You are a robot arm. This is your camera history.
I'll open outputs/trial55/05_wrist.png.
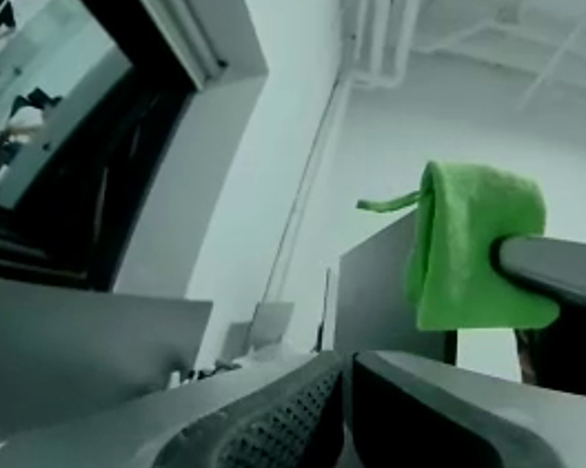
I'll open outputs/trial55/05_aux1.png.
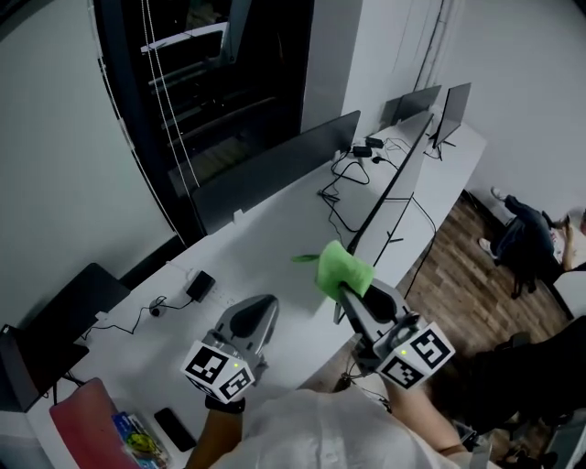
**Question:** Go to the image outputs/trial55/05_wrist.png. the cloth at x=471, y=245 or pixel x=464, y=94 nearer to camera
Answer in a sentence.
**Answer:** Out of the cloth at x=471, y=245 and pixel x=464, y=94, closest to the camera is the cloth at x=471, y=245.

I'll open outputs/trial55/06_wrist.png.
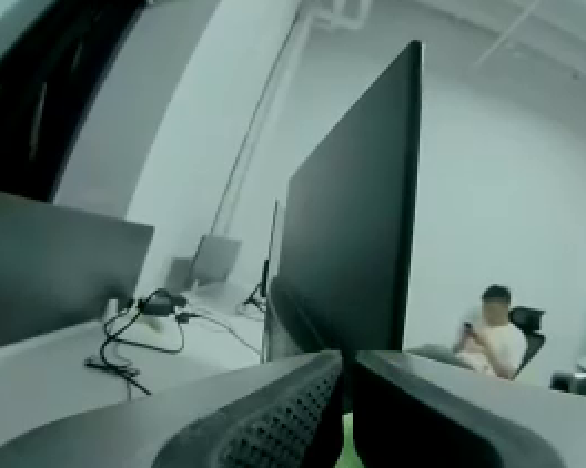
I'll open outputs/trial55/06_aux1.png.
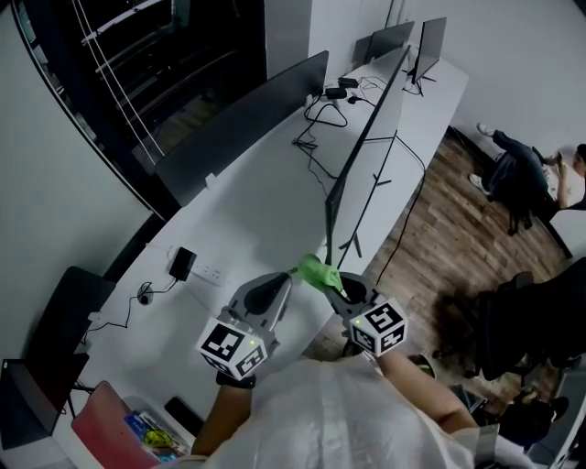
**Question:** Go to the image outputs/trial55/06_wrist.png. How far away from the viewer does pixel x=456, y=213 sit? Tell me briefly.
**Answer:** The distance between the lens and pixel x=456, y=213 is 2.40 meters.

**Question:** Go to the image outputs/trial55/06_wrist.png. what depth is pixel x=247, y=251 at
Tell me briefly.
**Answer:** Measured from the camera, pixel x=247, y=251 is 2.32 meters away.

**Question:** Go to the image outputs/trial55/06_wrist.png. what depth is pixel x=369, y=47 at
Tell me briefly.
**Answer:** Looking through the camera, pixel x=369, y=47 is about 2.40 meters away.

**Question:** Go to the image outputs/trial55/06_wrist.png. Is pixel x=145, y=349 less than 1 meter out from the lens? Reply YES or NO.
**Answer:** YES.

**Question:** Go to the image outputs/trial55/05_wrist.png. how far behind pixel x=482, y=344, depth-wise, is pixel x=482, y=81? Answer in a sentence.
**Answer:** Taking pixel x=482, y=344 as the reference, pixel x=482, y=81 is farther away by 0.34 meters.

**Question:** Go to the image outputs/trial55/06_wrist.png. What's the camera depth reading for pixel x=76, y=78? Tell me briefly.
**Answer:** The camera sees pixel x=76, y=78 at a depth of 0.88 meters.

